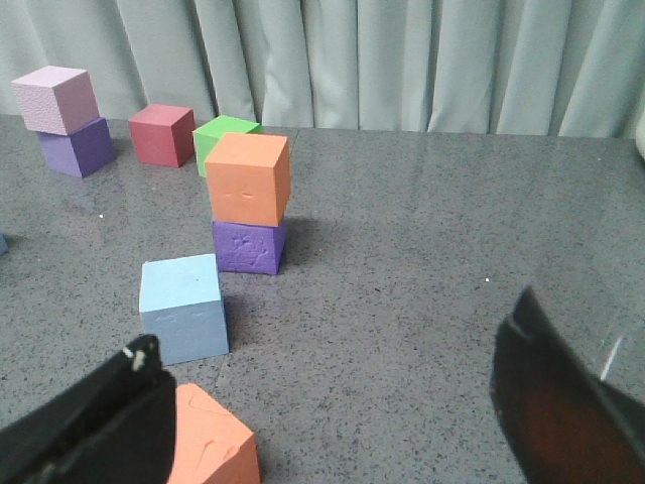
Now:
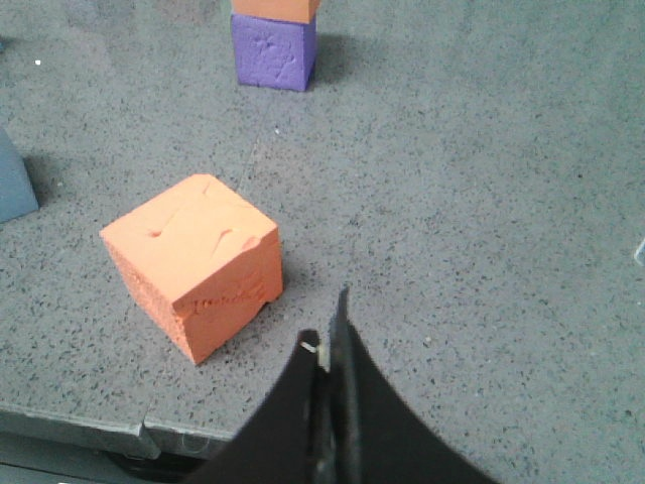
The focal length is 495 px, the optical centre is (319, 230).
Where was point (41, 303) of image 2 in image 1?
out of view
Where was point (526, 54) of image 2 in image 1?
[463, 229]
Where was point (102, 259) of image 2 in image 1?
hidden
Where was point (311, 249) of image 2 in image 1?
[286, 436]
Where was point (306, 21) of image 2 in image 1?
[275, 225]
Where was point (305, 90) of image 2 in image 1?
[277, 273]
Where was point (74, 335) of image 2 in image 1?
out of view
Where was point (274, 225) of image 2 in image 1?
[250, 431]
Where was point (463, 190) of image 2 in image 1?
[417, 365]
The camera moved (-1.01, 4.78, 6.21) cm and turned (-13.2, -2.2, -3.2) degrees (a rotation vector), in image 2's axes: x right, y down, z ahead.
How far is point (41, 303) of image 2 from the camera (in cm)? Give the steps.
Same point in image 1: out of view, so can't triangulate
Depth ≈ 28.4 cm
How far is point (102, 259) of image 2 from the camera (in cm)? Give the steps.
Same point in image 1: hidden, so can't triangulate
Depth ≈ 30.5 cm
